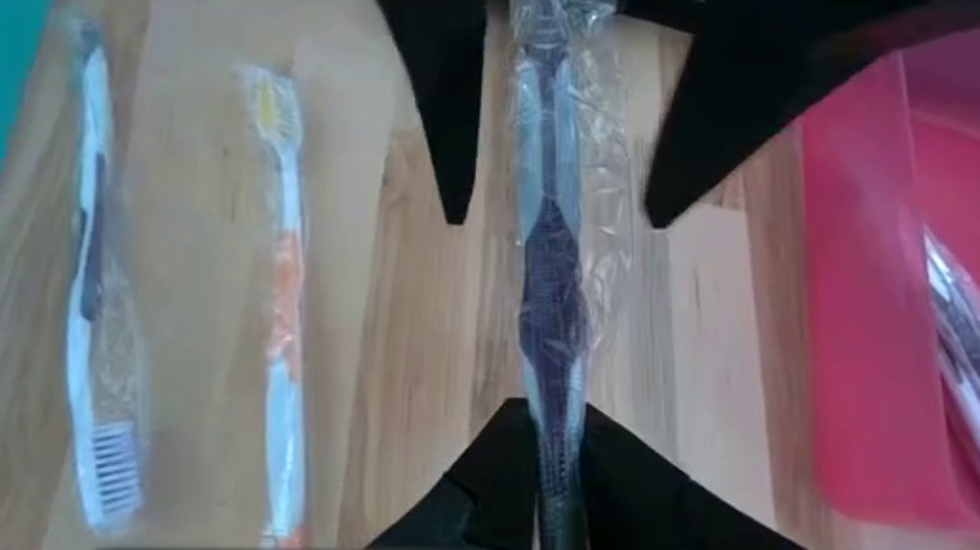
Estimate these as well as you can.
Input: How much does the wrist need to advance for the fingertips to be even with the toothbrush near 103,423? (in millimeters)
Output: 73 millimeters.
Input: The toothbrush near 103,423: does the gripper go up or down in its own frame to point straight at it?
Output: Down.
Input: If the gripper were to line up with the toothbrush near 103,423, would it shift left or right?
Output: Left.
